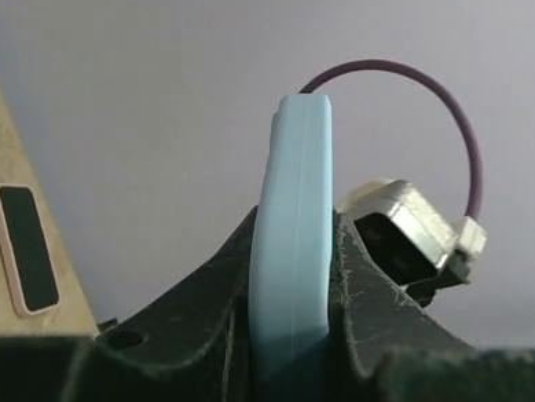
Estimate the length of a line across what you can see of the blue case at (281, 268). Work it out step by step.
True size: about 1.2 cm
Edge pixels: (251, 267), (329, 271)
Size in the image = sqrt((329 - 251)^2 + (271 - 267)^2) = 78 px
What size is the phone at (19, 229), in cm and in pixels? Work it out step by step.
True size: about 15.1 cm
Edge pixels: (9, 184), (39, 312)
Size in the image = sqrt((39 - 9)^2 + (312 - 184)^2) = 131 px
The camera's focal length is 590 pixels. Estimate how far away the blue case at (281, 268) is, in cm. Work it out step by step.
Distance from the camera = focal length * true size / size in the image = 590 * 1.2 / 78 = 9.1 cm
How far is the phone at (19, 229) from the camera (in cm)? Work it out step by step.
Distance from the camera = focal length * true size / size in the image = 590 * 15.1 / 131 = 68.0 cm
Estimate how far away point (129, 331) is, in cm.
7.5
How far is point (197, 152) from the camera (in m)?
0.792
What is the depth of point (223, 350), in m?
0.074
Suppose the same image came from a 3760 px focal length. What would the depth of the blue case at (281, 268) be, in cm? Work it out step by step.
Distance from the camera = focal length * true size / size in the image = 3760 * 1.2 / 78 = 57.8 cm
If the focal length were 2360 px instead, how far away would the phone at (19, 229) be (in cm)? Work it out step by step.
Distance from the camera = focal length * true size / size in the image = 2360 * 15.1 / 131 = 272.0 cm
